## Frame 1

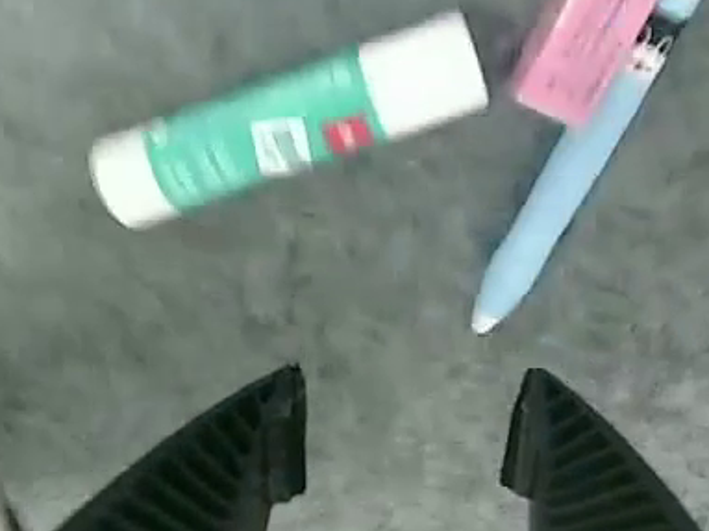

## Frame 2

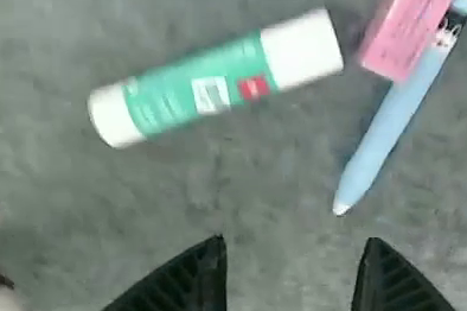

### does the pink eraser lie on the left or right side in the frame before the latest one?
right

